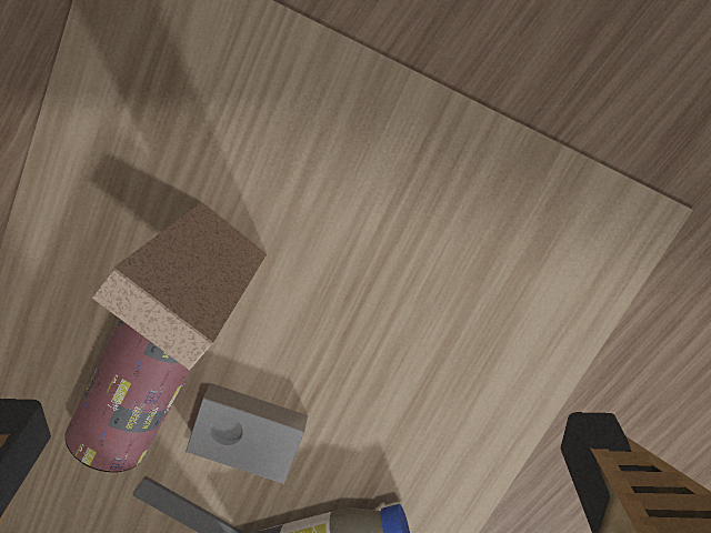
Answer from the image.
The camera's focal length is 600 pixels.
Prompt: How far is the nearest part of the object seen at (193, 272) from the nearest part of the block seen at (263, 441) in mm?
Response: 86 mm

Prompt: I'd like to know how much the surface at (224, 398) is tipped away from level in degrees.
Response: 89 degrees

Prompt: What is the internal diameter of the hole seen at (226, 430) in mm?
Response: 23 mm

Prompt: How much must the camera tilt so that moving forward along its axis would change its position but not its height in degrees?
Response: 72 degrees

